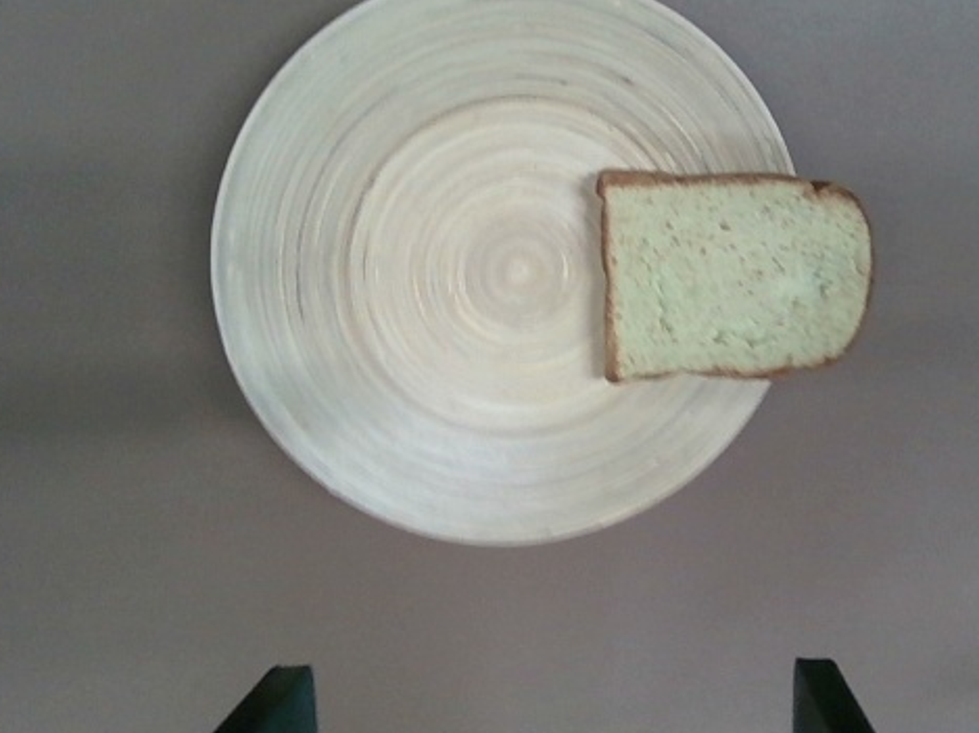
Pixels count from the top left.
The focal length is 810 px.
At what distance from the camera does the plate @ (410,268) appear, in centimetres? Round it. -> 43 centimetres
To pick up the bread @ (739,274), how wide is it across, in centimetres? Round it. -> 14 centimetres
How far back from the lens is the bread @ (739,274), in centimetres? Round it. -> 43 centimetres
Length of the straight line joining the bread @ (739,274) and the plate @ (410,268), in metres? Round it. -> 0.17 metres
